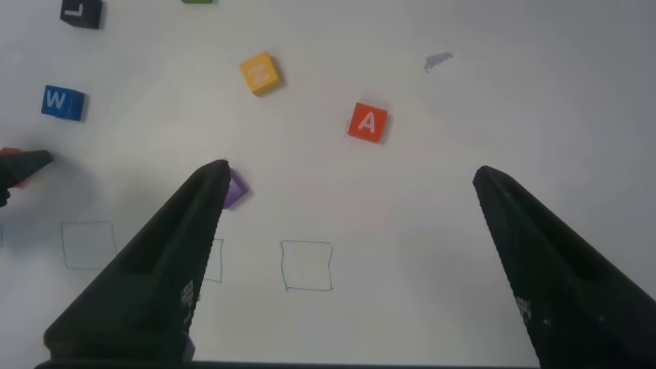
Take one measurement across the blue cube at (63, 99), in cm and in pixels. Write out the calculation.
Physical span ≈ 3.0 cm
Edges: (60, 118), (66, 88)
Apparent span = √((66 - 60)² + (118 - 88)²) = 31 px
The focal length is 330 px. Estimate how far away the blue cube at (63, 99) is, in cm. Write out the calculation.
Depth = focal length × physical span / apparent span = 330 × 3.0 / 31 = 31.9 cm
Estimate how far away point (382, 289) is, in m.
0.32
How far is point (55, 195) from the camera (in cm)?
34.5
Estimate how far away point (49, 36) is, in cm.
34.4
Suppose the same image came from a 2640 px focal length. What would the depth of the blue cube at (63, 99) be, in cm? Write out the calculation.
Depth = focal length × physical span / apparent span = 2640 × 3.0 / 31 = 255.5 cm
